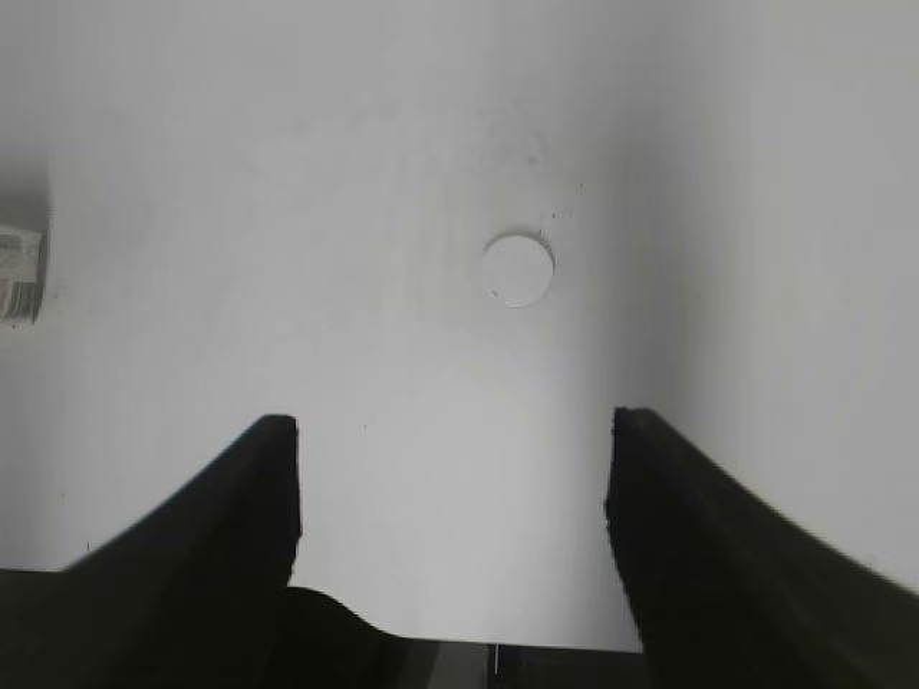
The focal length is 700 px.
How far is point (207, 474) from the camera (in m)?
0.096
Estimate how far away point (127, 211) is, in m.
0.400
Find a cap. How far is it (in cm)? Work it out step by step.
Location: (517, 269)
Edge pixels: (519, 234), (519, 307)
Span in the image = 307 - 234 = 73 px
Actual span ~ 3.9 cm
Depth = focal length * actual span / span in the image = 700 * 3.9 / 73 = 37.4 cm
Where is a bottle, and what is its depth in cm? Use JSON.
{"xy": [20, 276], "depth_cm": 38.8}
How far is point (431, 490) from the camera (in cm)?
38.5
